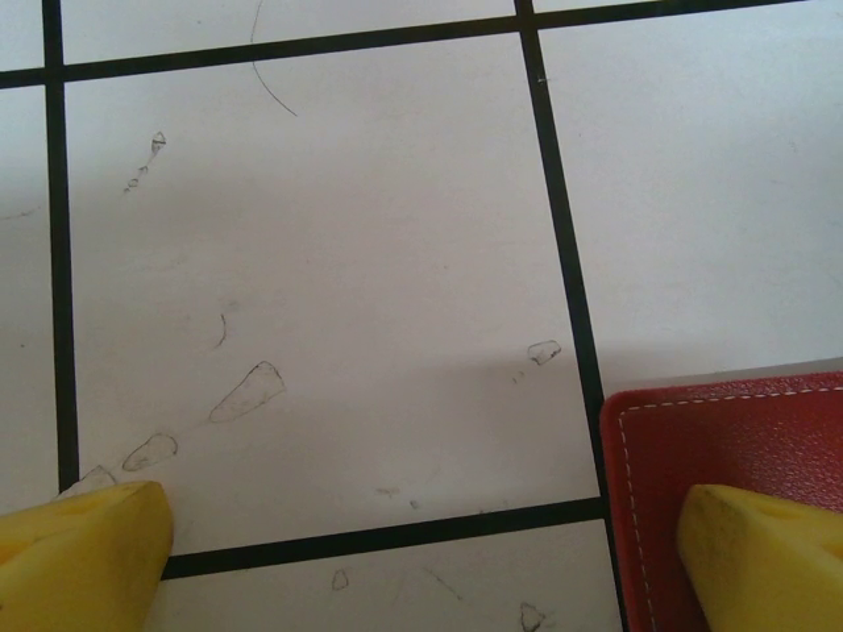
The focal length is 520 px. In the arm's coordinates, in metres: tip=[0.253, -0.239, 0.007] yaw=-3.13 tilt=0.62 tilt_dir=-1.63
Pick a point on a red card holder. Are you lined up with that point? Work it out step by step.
Red card holder: pixel (759, 435)
Going straight down, the gripper lands at: (426, 505)
Offset right in the image ≈ 0.061 m
Offset up in the image ≈ 0.013 m
Image right, in the arm's axes = (cos(yaw), sin(yaw)) = (cos(-3.13), sin(-3.13)) = (-1.000, -0.012)
Image up, in the arm's axes = (-sin(yaw), cos(yaw)) = (0.012, -1.000)
Move = offset right · image right + offset up · image up = 0.061 · (-1.000, -0.012) + 0.013 · (0.012, -1.000) = (-0.061, -0.014) m
Target = tip + move = (0.253, -0.239) + (-0.061, -0.014) = (0.192, -0.253) m
Length of the move = √((-0.061)² + (-0.014)²) = 0.063 m
Lined up (within 0.02 m)? 0.063 ≥ 0.02, so no
